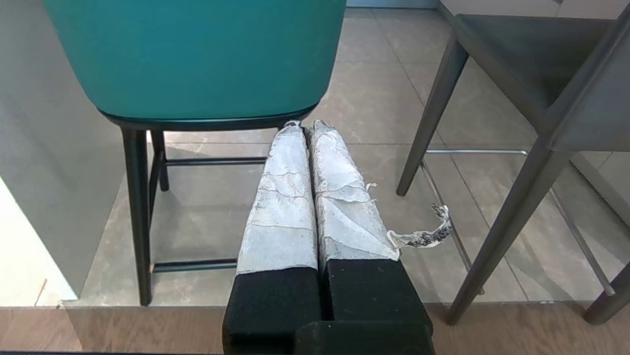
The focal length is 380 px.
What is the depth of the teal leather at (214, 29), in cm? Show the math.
Actual size ~ 34.3 cm
Endpoints: (56, 29), (340, 29)
Size in the image = 340 - 56 = 284 px
Distance from the camera = focal length * actual size / size in the image = 380 * 34.3 / 284 = 45.9 cm
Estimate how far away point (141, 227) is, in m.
0.76
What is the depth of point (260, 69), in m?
0.50
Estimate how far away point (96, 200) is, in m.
1.02
